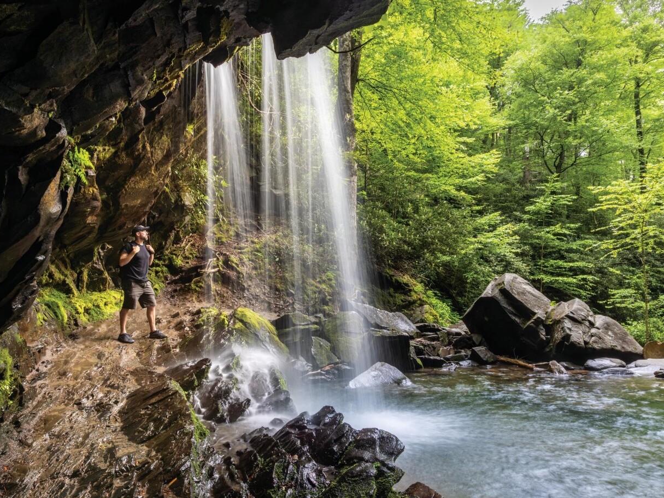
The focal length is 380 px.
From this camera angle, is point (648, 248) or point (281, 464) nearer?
point (281, 464)

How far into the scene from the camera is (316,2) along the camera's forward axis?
3.82 metres

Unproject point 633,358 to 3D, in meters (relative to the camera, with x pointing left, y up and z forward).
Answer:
(-8.18, -2.99, 10.61)

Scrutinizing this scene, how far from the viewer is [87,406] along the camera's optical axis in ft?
13.6

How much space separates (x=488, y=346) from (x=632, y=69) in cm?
1495

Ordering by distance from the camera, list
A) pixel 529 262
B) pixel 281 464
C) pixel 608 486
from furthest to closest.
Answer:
pixel 529 262
pixel 608 486
pixel 281 464

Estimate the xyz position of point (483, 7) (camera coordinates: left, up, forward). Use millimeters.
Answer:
(-4211, 6704, 10764)

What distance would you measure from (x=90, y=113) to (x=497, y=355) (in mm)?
11427

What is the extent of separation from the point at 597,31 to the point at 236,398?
22.8 m

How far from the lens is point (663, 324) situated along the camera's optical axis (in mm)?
12756

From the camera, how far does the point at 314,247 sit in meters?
12.8

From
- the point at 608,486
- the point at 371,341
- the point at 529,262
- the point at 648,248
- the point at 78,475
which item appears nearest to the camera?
the point at 78,475

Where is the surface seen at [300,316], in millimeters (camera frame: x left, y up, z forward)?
(793, -1668, 9431)

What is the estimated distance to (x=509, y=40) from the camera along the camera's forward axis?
11536mm

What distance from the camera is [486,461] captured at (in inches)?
192

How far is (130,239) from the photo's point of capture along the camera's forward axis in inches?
306

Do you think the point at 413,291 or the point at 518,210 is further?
the point at 518,210

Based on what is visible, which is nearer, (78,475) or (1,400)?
(78,475)

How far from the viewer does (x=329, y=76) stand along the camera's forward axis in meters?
14.5

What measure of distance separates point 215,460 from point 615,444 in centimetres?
533

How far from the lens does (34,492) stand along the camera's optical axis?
2821 mm

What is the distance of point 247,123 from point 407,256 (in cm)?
743

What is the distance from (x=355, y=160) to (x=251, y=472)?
9858mm
